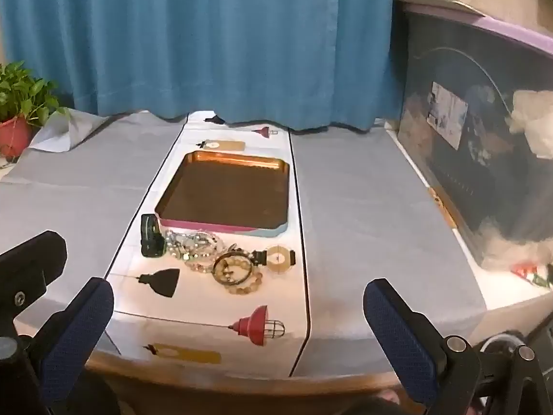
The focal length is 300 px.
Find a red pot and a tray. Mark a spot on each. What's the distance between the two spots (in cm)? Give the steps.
Red pot: pixel (12, 136), depth ~ 69.1 cm
Tray: pixel (226, 193), depth ~ 62.9 cm
Offset across the image ~ 67.0 cm
Depth offset = 69.1 - 62.9 = 6.2 cm
Total distance = sqrt(offset across the image**2 + depth offset**2) = sqrt(67.0**2 + 6.2**2) = 67.3 cm
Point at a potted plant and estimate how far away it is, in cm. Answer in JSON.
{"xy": [4, 101], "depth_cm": 63.4}
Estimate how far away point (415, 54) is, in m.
0.65
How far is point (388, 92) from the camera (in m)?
0.81
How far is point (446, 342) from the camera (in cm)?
6.6
